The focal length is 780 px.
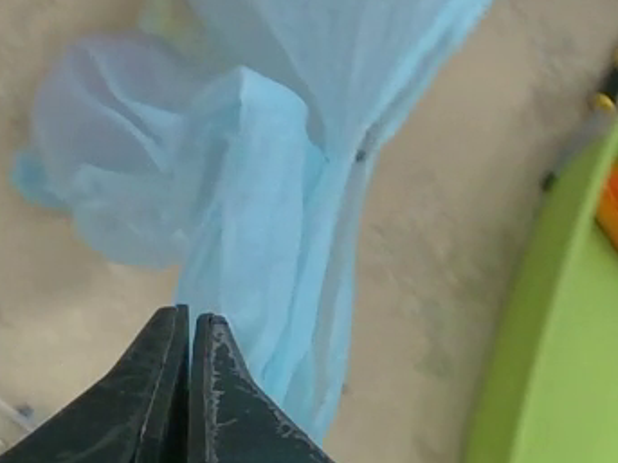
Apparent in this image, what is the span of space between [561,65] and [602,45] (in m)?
0.06

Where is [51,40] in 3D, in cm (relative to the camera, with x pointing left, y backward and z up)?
(16.1, -46.3, 11.9)

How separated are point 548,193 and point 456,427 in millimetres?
204

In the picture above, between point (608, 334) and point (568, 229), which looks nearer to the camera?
point (568, 229)

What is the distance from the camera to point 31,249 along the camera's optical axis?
440mm

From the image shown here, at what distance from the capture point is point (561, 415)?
606mm

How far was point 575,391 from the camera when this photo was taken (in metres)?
0.62

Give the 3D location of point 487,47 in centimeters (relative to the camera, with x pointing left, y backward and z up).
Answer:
(-14.1, -63.3, 14.8)

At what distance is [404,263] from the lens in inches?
22.16

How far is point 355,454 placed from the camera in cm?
52.1

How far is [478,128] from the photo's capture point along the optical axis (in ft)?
2.02

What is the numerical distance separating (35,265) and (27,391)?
0.07m

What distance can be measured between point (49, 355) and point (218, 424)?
0.38m

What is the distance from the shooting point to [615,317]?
64.7 cm

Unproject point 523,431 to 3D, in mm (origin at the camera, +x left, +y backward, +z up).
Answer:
(-128, -488, -121)

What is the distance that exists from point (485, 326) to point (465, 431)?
7.7 cm

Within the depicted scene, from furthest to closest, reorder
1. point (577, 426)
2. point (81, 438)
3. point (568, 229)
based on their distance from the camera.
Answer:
point (577, 426), point (568, 229), point (81, 438)

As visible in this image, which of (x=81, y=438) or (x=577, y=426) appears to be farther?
(x=577, y=426)

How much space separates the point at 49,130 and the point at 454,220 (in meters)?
0.31

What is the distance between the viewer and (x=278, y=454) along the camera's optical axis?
0.08 metres

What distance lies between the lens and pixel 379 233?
55.6 cm

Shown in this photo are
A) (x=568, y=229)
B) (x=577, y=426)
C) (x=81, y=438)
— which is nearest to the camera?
(x=81, y=438)
